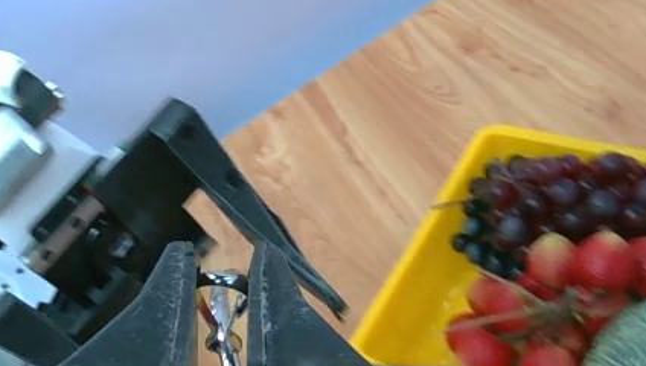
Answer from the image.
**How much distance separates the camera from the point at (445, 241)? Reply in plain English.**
The camera depth at the point at (445, 241) is 0.576 m.

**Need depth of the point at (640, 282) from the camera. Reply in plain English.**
Along the camera's viewing axis, the point at (640, 282) is 0.445 m out.

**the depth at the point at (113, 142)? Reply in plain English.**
The camera is separated from the point at (113, 142) by 0.847 m.

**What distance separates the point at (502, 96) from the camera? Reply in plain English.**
Seen from the camera, the point at (502, 96) lies at a depth of 0.705 m.

